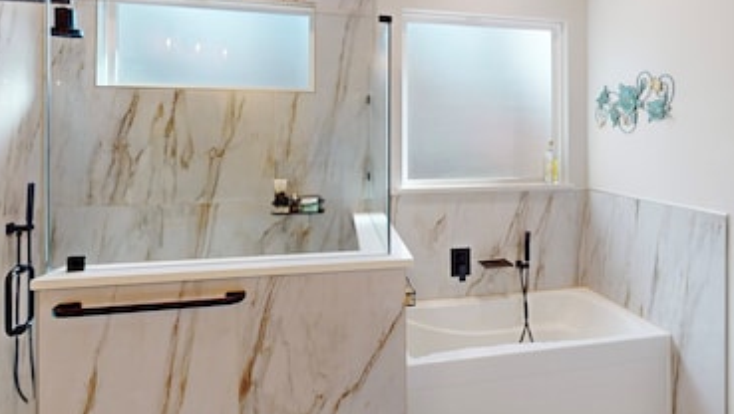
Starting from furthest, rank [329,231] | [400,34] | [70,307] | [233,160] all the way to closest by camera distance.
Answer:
[400,34]
[233,160]
[329,231]
[70,307]

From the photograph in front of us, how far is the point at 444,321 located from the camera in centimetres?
315

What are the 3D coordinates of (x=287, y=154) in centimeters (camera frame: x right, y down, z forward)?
(-38, -26, 272)

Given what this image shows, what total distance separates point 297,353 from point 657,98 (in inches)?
83.7

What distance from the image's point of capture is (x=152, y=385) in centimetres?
177

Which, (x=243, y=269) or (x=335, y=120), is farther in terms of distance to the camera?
(x=335, y=120)

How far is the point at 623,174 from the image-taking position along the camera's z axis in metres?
2.90

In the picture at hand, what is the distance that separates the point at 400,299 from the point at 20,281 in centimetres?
187

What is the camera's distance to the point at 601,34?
3076mm

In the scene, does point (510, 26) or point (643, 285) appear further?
point (510, 26)

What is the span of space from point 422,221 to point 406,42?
1092 millimetres

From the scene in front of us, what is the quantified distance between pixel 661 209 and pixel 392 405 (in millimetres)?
1702

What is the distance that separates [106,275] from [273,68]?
1.58m

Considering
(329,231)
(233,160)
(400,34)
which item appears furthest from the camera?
(400,34)

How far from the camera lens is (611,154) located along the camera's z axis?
9.91ft

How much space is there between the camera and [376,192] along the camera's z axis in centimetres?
235

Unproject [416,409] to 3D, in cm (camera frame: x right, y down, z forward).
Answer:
(23, 88, 232)

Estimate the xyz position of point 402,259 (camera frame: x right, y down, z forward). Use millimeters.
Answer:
(134, 183, 1852)

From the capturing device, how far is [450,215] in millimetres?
3231

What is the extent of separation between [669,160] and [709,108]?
14.3 inches

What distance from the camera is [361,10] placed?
3.09 m

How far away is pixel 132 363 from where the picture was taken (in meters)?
1.76
